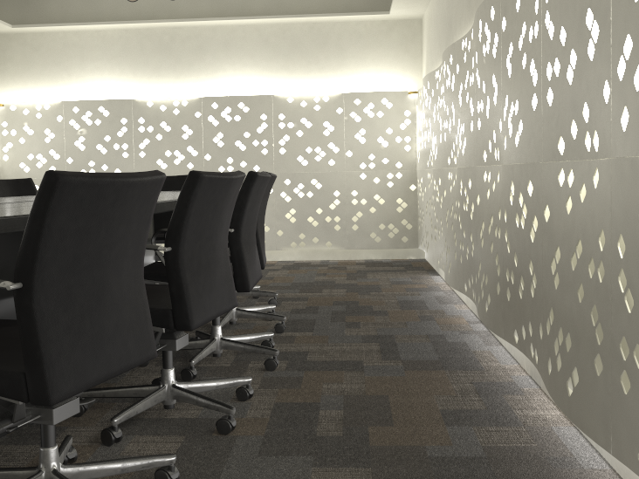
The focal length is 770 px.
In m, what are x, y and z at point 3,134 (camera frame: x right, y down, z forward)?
(-2.71, -0.90, 6.54)

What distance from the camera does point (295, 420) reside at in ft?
7.66

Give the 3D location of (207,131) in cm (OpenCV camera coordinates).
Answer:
(-94, -91, 647)

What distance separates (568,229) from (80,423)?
4.99 ft

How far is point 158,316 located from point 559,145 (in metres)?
1.29

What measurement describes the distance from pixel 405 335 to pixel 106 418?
1.55 metres

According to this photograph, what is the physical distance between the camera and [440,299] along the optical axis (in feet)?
14.7

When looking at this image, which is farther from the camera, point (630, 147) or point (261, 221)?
point (261, 221)

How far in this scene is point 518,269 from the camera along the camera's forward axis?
2.65 meters

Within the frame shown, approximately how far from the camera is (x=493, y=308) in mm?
3049

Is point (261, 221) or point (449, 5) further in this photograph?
point (449, 5)

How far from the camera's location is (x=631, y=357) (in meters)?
1.60

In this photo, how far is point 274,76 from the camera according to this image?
6.55 metres

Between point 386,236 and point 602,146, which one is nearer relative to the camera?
point 602,146

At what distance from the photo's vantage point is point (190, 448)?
6.92 feet

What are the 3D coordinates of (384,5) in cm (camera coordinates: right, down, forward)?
(54, -196, 646)

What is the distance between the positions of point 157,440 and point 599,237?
129 centimetres

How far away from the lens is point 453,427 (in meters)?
2.26

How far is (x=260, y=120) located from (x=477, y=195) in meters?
3.32

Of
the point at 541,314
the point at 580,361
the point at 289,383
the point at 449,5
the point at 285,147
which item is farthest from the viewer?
the point at 285,147

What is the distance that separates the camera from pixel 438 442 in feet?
7.00

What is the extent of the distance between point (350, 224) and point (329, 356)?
339 cm

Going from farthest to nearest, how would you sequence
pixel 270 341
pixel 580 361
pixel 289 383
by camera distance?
pixel 270 341 → pixel 289 383 → pixel 580 361
